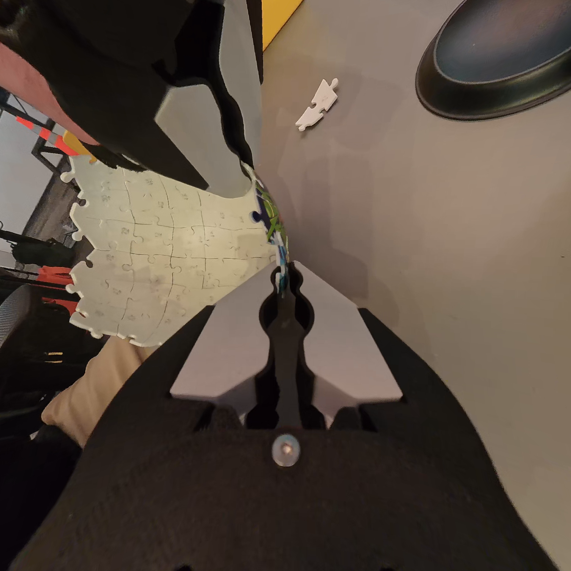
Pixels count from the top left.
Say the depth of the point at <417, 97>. Close to 15.5cm.
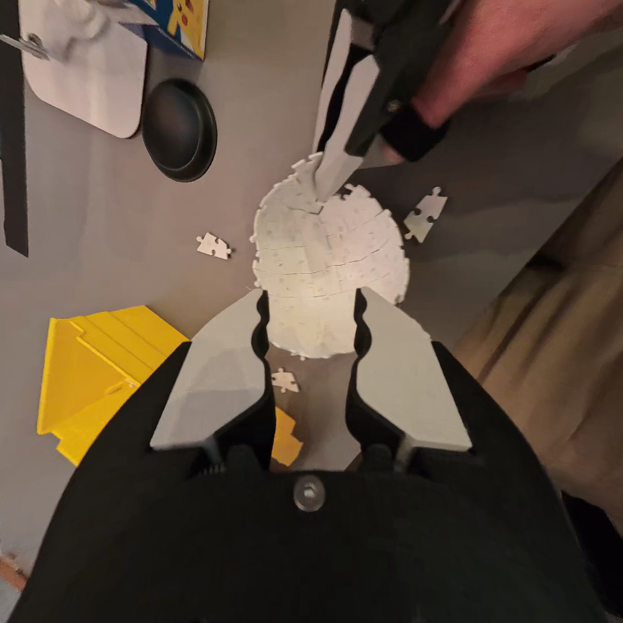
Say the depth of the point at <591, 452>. Close to 23.7cm.
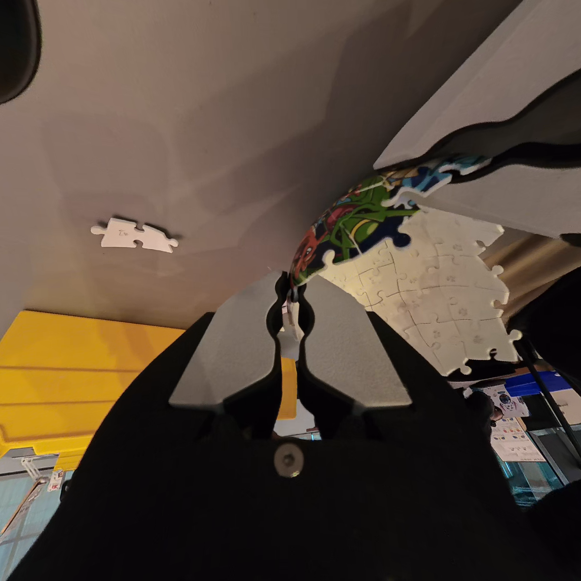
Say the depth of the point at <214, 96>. Close to 9.8cm.
